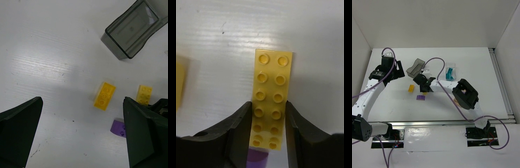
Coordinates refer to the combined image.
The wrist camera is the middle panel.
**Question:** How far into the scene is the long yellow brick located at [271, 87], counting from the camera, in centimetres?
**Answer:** 13.8

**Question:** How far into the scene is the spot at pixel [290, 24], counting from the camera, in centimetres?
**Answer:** 13.3

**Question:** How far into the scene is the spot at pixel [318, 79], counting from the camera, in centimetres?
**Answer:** 13.9

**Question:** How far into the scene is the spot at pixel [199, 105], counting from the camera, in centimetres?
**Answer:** 16.6

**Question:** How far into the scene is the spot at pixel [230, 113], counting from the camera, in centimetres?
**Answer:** 16.2

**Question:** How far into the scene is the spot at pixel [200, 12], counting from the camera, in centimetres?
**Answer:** 14.5

